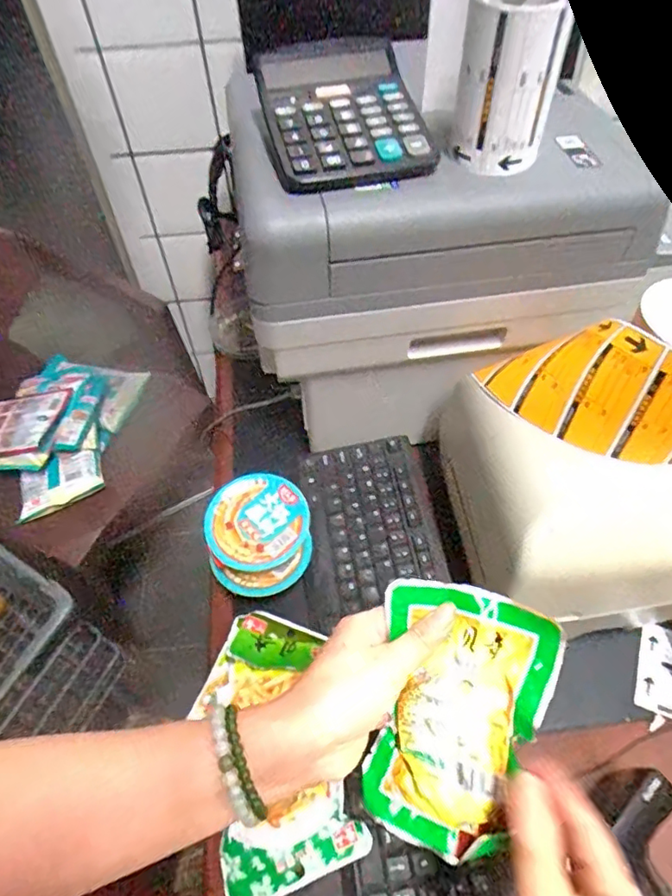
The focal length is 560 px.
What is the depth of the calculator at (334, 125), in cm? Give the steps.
Edge pixels: (271, 154), (425, 122)
Physical size ≈ 12.4 cm
Size in the image = √((425 − 271)² + (154 − 122)²) = 157 px
Depth = focal length × physical size / size in the image = 560 × 12.4 / 157 = 44.2 cm
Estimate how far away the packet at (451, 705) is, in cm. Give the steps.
Edge pixels: (482, 588), (444, 861)
Physical size ≈ 15.6 cm
Size in the image = √((482 − 444)² + (861 − 588)²) = 276 px
Depth = focal length × physical size / size in the image = 560 × 15.6 / 276 = 31.7 cm
